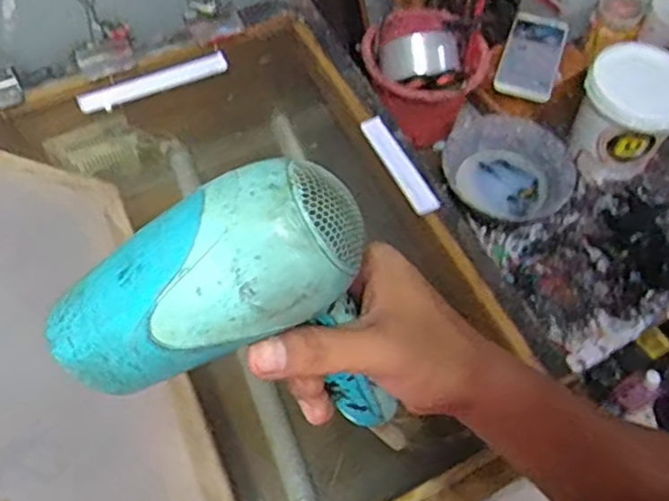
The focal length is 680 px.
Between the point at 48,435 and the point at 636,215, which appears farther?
the point at 636,215

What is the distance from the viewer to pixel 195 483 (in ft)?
1.56

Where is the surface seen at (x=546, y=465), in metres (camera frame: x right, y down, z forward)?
(0.119, 0.121, 0.379)

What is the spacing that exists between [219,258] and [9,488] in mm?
216

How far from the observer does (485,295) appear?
618mm

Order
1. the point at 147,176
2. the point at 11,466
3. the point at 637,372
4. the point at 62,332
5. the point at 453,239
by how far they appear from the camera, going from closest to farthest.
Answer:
the point at 62,332 → the point at 11,466 → the point at 453,239 → the point at 147,176 → the point at 637,372

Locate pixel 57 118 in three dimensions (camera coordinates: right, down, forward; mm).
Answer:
(-334, -159, 818)

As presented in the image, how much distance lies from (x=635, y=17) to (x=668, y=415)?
2.678 ft

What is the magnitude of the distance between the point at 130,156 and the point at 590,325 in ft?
1.85

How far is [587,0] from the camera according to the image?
3.085ft

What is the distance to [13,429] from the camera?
398 millimetres

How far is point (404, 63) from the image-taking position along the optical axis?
840 mm

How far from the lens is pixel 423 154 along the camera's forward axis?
2.945 ft

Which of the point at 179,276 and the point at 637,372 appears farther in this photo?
the point at 637,372

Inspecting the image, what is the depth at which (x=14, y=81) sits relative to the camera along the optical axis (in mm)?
740

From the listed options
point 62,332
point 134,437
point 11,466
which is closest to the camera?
point 62,332

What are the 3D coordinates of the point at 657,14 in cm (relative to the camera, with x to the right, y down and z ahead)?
(42.7, -31.2, 88.8)

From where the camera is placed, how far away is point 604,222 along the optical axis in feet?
2.74

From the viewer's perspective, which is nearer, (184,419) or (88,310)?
(88,310)

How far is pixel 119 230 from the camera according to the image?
0.59 m

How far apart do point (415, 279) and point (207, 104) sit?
691 mm

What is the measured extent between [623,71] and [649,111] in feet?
0.20

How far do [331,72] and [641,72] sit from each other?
0.36 metres
